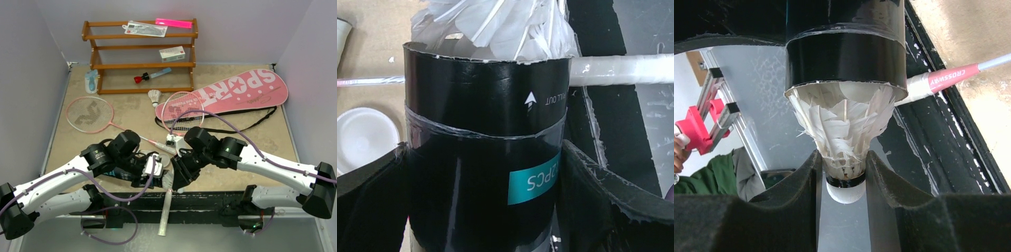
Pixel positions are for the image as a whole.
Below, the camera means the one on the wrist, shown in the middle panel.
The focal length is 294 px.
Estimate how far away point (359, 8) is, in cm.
28.7
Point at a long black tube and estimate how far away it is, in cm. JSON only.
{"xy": [486, 102], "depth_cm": 9.0}
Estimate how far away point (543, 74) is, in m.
0.094
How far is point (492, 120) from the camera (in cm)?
9.2
